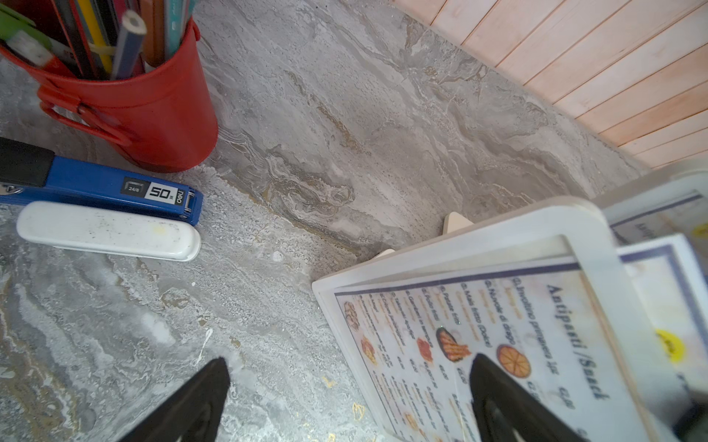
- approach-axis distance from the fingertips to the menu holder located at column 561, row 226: 0.2 inches
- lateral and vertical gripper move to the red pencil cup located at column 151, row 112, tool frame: 5.0 inches left, 3.0 inches up
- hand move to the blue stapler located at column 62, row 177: 7.7 inches left, 1.5 inches up, 4.1 inches forward
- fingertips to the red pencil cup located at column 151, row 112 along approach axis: 4.4 inches
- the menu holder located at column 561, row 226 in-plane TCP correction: 2.6 inches right, 2.1 inches up
